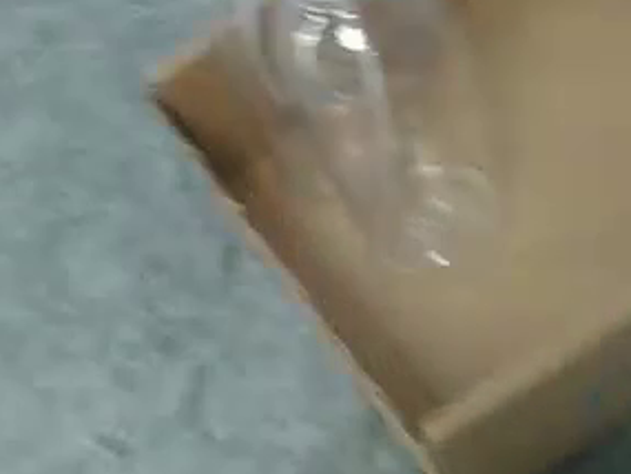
Q1. Measure the straight-line distance from the point at [65, 45] to the point at [384, 16]. Answer in cm. Tell me briefly.
A1. They're about 22.8 centimeters apart.

Q2. How far does the point at [384, 16] lie from the point of view of this shot? Answer in cm. Tell me briefly.
A2. The point at [384, 16] sits about 23.3 centimeters away.

Q3. More than 50 centimeters between the camera and the point at [428, 207]? Return a boolean.
A3. False

Q4. Are the camera and the point at [65, 45] separated by more than 20 centimeters? Return a boolean.
A4. True

Q5. How far is the point at [366, 277] from where the picture was taken? Answer in cm. Tell me briefly.
A5. Looks like 30.8 centimeters.

Q6. Tell me how far into the scene the point at [532, 38] sits, measured from the camera. Answer in cm. Tell me briefly.
A6. The camera is 33.9 centimeters from the point at [532, 38].

